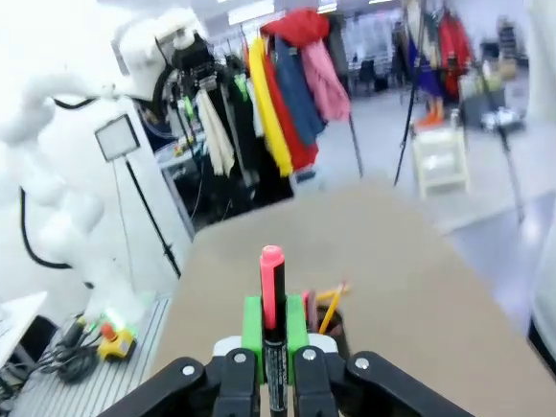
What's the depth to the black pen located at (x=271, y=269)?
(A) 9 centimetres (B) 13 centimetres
B
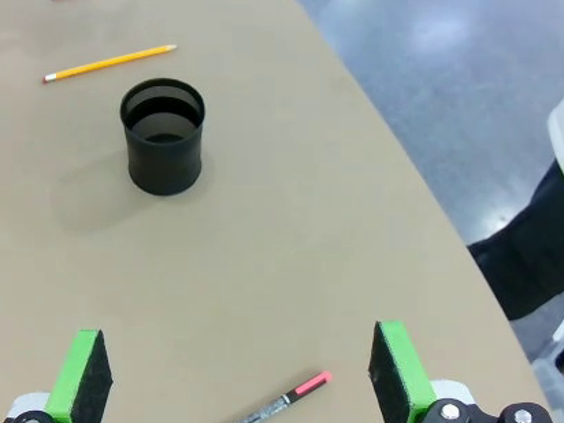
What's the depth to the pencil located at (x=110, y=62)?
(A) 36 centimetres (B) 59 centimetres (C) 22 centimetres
B
